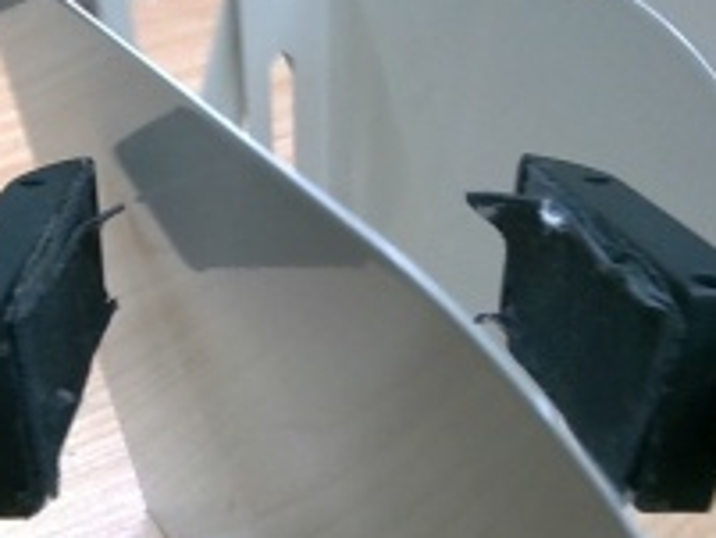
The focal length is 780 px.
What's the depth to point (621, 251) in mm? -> ~87 millimetres
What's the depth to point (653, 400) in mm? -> ~81 millimetres
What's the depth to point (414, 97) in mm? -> ~172 millimetres
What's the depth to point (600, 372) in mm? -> ~90 millimetres
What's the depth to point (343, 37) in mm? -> ~172 millimetres
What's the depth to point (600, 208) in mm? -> ~92 millimetres
